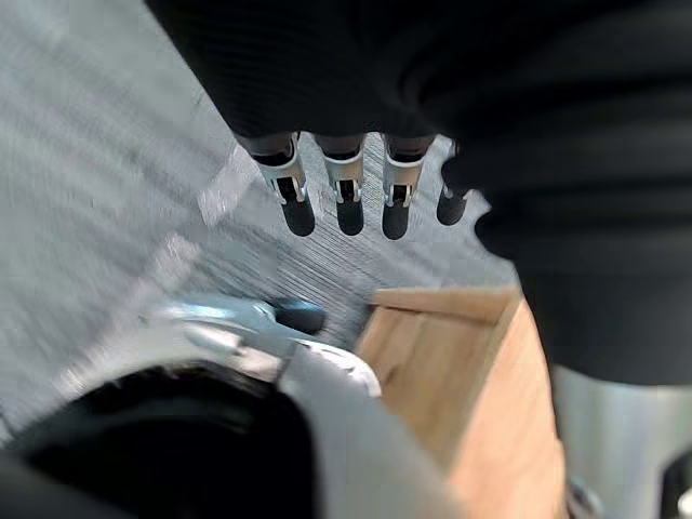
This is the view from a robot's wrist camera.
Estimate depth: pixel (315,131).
Close to 92 mm.
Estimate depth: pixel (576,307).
Close to 71 mm.
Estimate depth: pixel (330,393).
Close to 134 mm.
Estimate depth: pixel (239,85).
Close to 79 mm.
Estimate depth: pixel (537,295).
Close to 75 mm.
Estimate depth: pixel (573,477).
Close to 102 mm.
